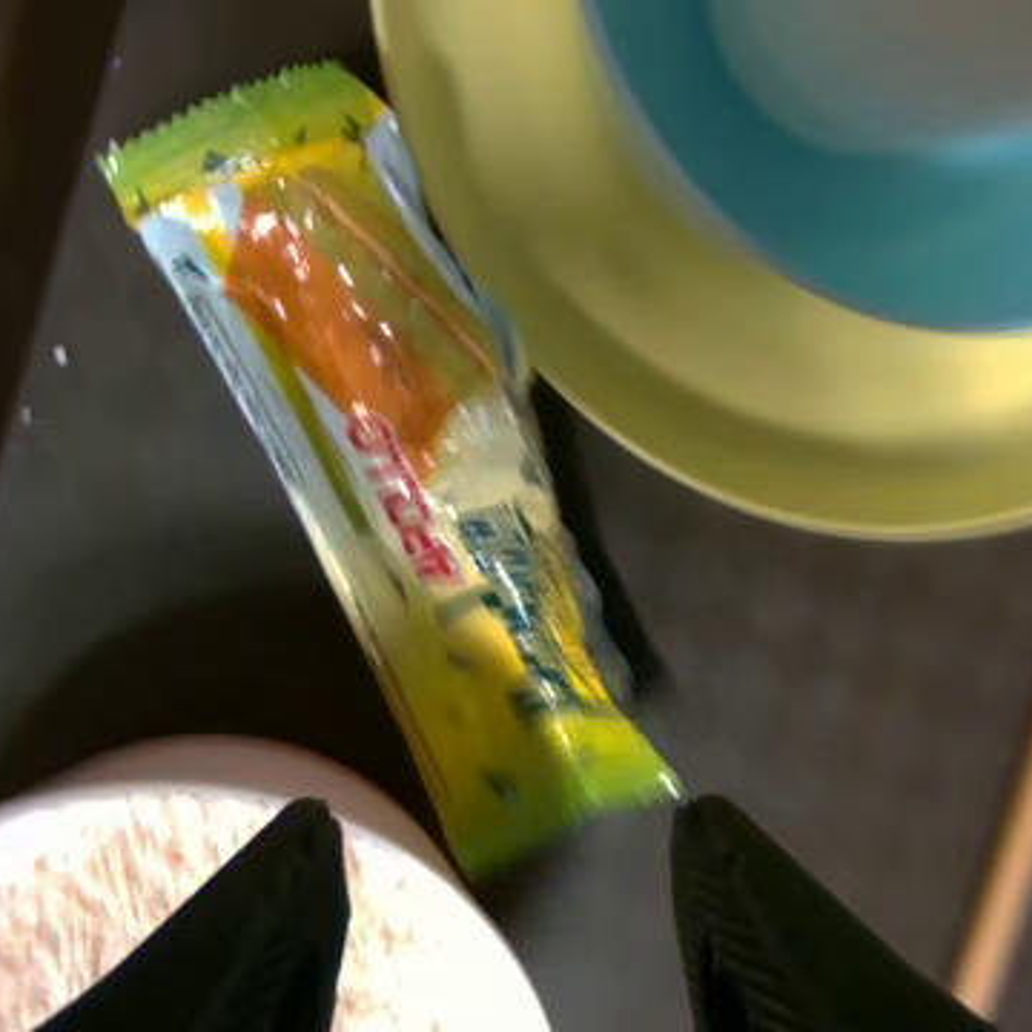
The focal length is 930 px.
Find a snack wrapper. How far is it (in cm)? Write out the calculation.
Pixel: (268, 184)
Edges: (225, 97), (594, 813)
Size in the image = sqrt((594 - 225)^2 + (813 - 97)^2) = 805 px
Real size: about 13.6 cm
Depth = focal length * real size / size in the image = 930 * 13.6 / 805 = 15.7 cm
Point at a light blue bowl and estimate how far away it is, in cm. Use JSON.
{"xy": [999, 233], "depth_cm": 14.9}
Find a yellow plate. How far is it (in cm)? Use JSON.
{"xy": [867, 428], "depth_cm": 16.8}
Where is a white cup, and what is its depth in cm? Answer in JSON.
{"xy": [872, 73], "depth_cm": 15.9}
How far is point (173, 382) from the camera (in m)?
0.160
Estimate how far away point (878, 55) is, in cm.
15.8
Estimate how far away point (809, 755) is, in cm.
18.7
